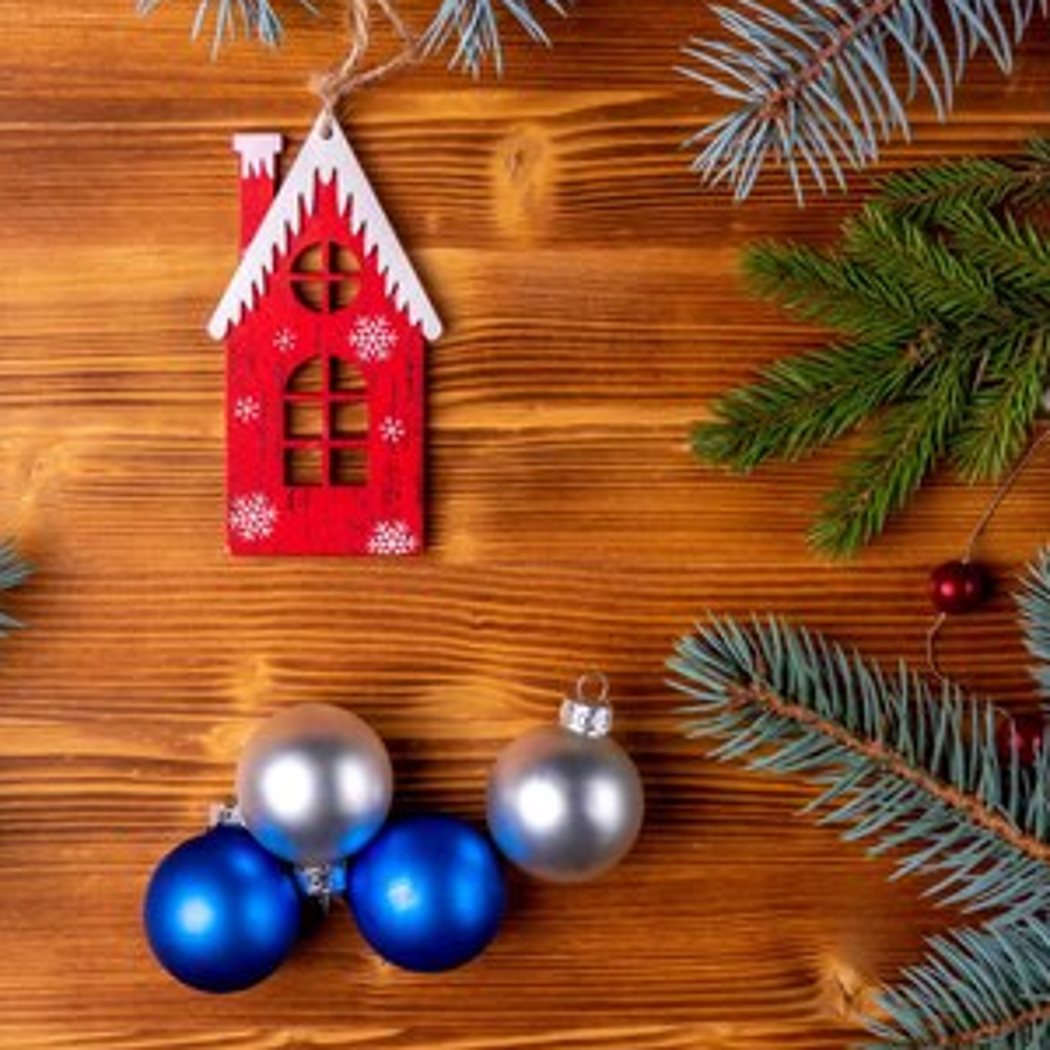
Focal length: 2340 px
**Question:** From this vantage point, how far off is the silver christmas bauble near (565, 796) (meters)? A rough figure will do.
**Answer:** 0.47 meters.

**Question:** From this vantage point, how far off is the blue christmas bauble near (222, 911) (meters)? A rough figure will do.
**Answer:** 0.47 meters.

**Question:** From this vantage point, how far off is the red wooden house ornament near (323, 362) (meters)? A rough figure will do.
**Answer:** 0.50 meters.

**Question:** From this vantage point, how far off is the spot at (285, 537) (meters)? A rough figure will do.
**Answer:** 0.49 meters.

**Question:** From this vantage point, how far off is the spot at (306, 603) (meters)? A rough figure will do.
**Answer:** 0.50 meters.

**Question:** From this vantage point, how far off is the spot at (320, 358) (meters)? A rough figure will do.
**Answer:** 0.49 meters.

